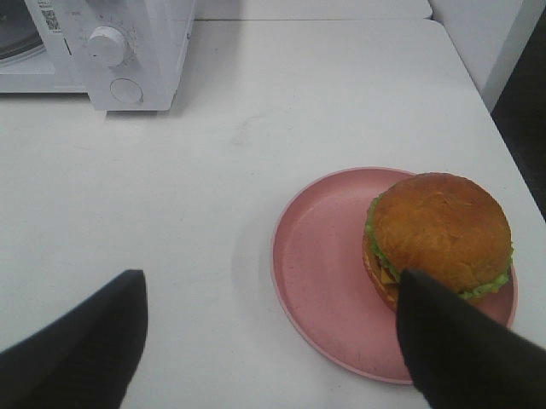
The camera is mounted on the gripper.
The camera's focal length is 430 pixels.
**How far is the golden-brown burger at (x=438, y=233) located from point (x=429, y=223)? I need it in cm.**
I get 0.9 cm.

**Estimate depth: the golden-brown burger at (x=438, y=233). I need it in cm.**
Looks like 29.8 cm.

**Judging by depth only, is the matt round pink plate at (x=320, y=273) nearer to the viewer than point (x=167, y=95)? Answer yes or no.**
Yes

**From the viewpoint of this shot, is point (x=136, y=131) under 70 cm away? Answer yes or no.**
Yes

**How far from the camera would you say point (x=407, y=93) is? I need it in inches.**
22.0 in or so.

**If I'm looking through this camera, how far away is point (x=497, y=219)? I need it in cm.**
Estimated at 30.3 cm.

